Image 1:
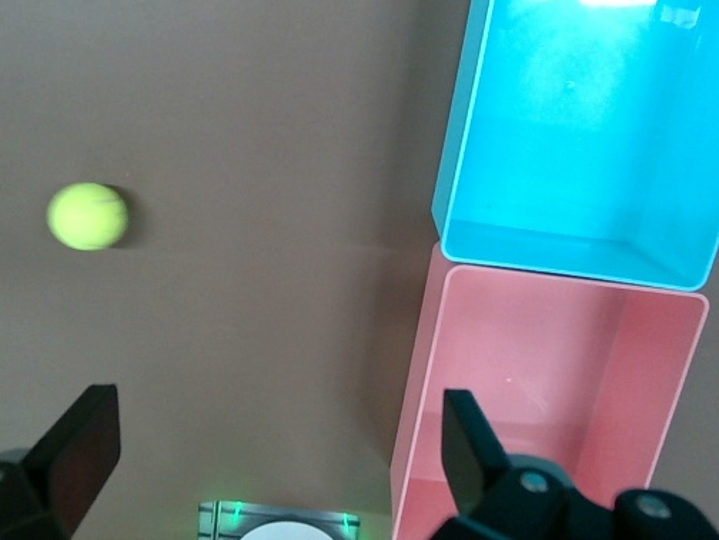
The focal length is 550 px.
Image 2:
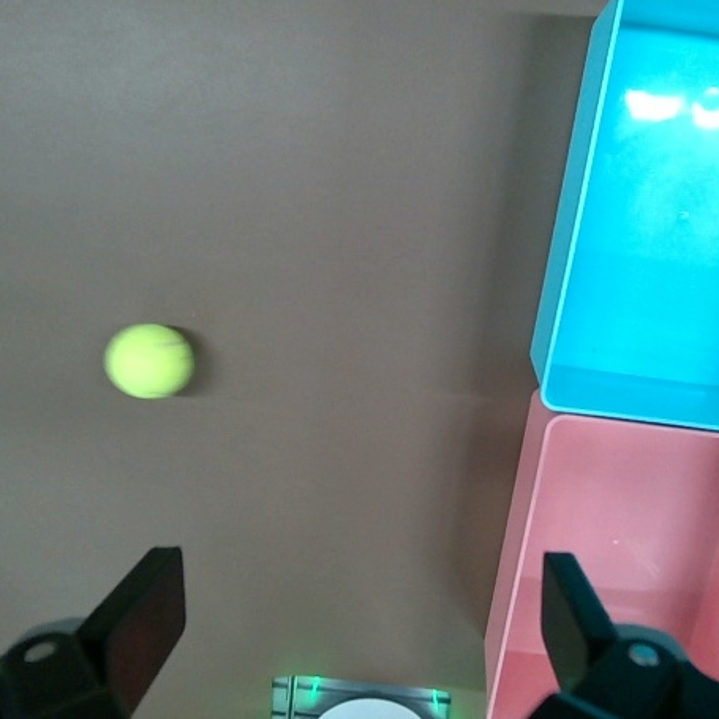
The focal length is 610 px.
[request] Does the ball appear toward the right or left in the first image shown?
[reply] left
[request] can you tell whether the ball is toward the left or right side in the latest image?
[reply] left
